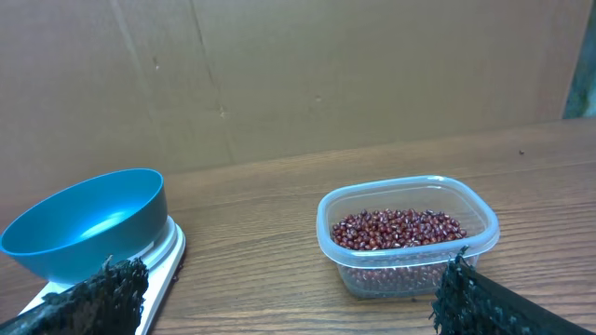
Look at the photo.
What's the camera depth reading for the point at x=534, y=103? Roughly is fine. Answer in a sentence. From where the picture was taken, the point at x=534, y=103 is about 23 inches away.
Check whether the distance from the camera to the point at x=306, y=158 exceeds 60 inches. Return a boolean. false
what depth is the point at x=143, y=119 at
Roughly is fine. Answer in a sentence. The distance from the camera to the point at x=143, y=119 comes out to 24 inches.
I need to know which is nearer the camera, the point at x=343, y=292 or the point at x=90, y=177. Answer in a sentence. Depth-wise, of the point at x=343, y=292 and the point at x=90, y=177, the nearer is the point at x=343, y=292.
